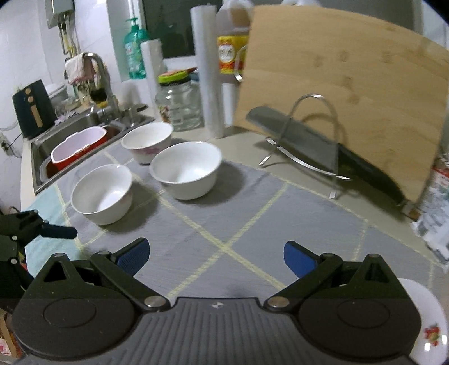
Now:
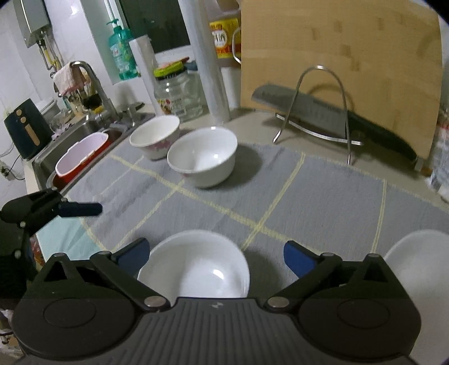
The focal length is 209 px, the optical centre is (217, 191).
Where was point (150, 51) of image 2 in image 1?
[159, 55]
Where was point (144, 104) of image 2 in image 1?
[147, 106]
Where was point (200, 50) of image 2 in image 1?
[204, 63]
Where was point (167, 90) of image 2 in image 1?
[168, 97]
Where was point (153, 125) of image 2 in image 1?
[146, 130]
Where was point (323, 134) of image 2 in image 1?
[311, 165]
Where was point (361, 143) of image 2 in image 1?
[348, 179]
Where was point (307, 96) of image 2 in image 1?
[300, 123]
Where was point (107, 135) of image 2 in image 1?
[105, 131]
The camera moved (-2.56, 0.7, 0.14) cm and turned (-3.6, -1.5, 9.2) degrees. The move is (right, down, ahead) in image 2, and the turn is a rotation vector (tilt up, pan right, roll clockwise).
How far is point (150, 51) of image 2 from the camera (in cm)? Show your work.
Same point in image 1: (159, 55)
Lens distortion: too large to triangulate
Depth by eye ≈ 43.5 cm
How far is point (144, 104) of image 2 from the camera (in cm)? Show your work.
Same point in image 1: (147, 106)
Lens distortion: too large to triangulate
Depth by eye ≈ 70.0 cm
